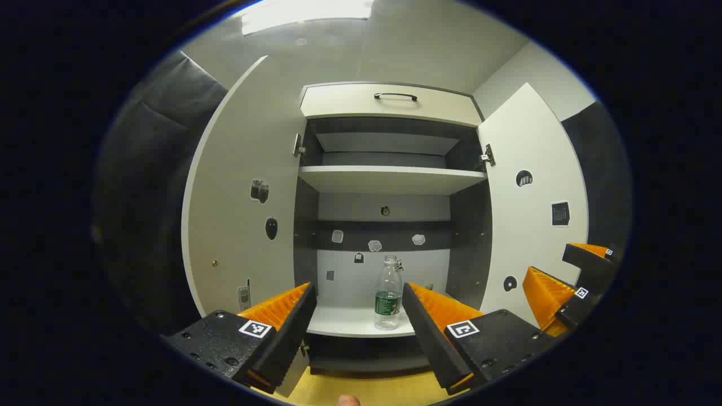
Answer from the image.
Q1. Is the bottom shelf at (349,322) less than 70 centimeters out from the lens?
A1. yes

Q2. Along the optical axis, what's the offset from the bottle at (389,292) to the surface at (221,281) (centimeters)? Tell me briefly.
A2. -20.9 centimeters, approximately.

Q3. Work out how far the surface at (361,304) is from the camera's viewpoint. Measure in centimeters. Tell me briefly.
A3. 51.2 centimeters or so.

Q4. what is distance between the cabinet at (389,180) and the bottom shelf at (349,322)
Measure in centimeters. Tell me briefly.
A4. Somewhere around 44.3 centimeters.

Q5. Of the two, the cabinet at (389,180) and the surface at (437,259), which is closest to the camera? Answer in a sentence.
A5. That would be the cabinet at (389,180).

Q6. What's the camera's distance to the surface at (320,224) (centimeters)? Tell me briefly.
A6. 60.5 centimeters.

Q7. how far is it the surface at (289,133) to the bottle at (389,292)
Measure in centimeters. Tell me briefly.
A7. Straight line: 42.7 centimeters.

